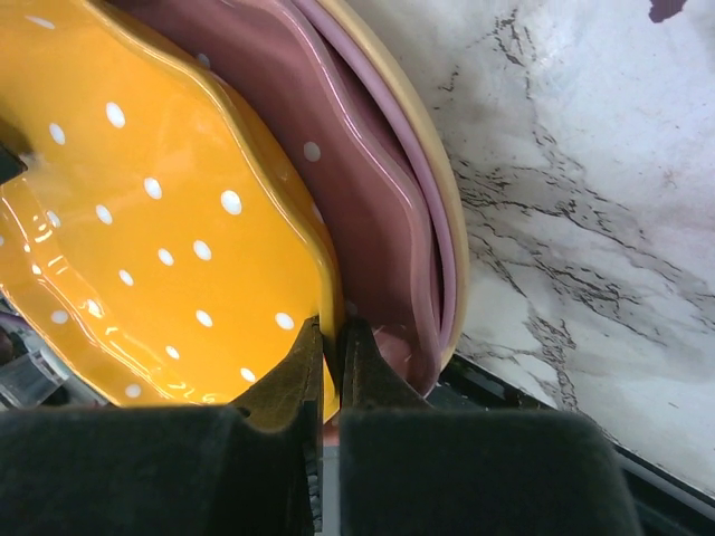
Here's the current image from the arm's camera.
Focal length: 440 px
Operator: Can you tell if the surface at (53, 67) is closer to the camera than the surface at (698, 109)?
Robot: no
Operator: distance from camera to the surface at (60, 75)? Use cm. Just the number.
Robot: 14.5
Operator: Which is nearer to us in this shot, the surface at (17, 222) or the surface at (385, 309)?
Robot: surface at (385, 309)
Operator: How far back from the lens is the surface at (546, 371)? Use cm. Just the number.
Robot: 16.9
